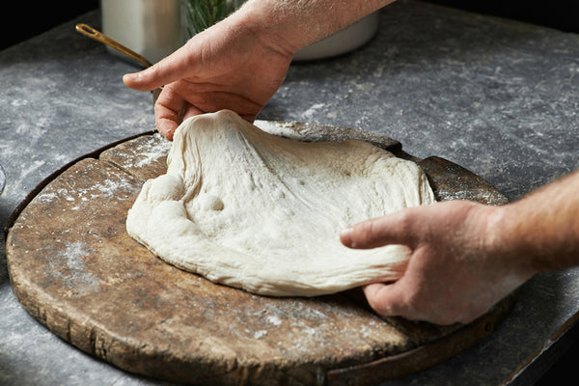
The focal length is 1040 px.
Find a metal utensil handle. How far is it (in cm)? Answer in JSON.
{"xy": [111, 42], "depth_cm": 103.8}
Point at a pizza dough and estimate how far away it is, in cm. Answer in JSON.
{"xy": [271, 208], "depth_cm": 88.0}
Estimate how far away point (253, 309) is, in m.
0.803
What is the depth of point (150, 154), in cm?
99.6
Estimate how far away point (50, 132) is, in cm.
112.4
